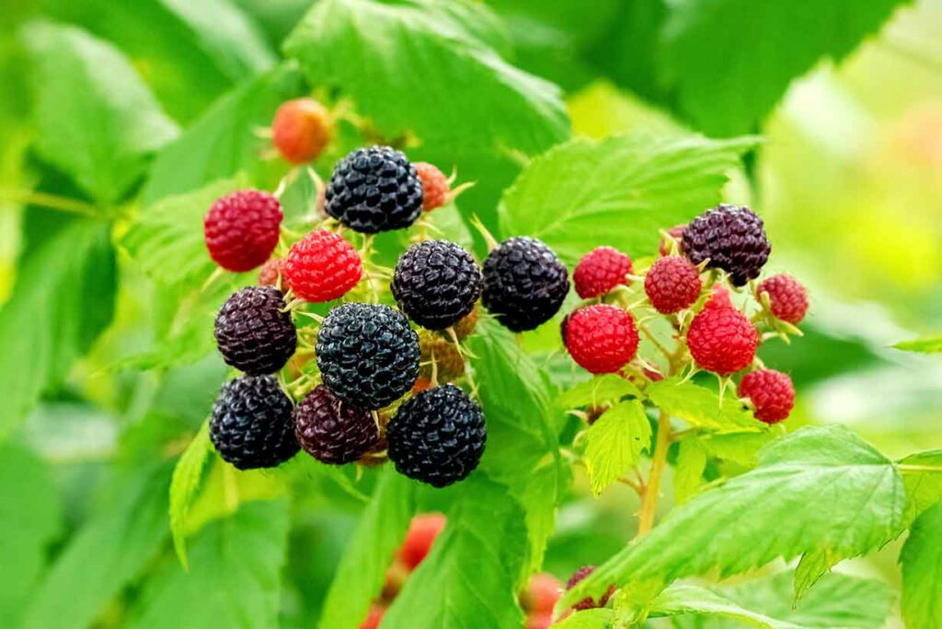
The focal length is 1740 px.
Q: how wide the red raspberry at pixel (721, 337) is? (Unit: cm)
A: About 1.2 cm
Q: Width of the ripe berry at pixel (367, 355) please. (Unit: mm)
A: About 14 mm
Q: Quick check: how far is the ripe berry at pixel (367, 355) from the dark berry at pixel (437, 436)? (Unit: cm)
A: About 1.8 cm
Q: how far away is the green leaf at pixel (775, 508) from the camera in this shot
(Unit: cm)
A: About 22.0 cm
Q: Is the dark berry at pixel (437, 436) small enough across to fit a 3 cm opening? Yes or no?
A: Yes
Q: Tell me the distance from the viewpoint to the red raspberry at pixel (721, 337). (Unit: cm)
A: About 24.0 cm
